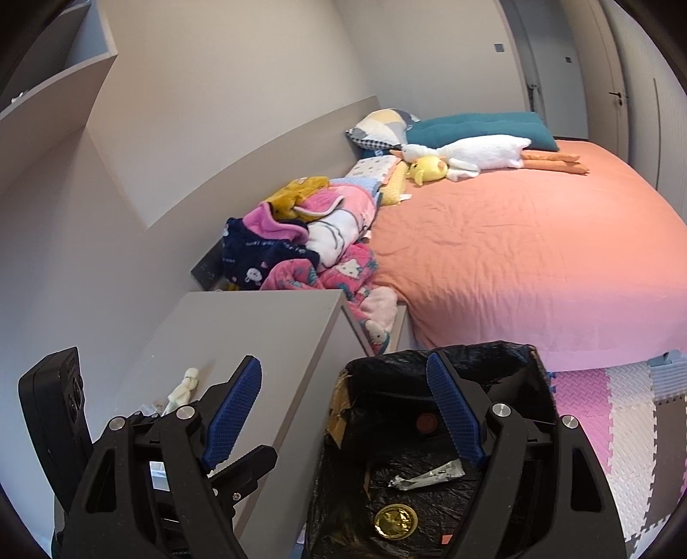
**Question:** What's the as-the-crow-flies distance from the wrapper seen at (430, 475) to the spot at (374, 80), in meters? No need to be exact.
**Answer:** 2.94

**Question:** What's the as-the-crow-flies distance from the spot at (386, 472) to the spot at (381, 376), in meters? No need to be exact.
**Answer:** 0.22

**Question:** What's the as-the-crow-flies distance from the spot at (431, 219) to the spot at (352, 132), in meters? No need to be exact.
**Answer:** 0.97

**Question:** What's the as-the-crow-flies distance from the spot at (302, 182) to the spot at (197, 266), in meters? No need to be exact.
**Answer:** 0.49

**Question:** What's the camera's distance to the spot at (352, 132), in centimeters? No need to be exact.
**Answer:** 152

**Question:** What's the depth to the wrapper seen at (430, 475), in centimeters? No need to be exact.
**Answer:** 38

